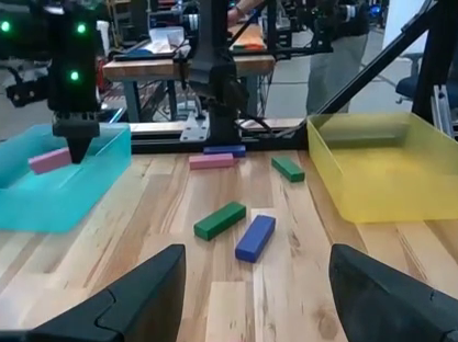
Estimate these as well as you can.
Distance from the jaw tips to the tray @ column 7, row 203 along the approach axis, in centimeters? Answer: 31.7 cm.
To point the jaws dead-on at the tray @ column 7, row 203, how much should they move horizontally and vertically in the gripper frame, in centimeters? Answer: Move the gripper 29.0 cm left and 9.9 cm down.
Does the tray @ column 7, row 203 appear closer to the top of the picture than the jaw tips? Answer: Yes.
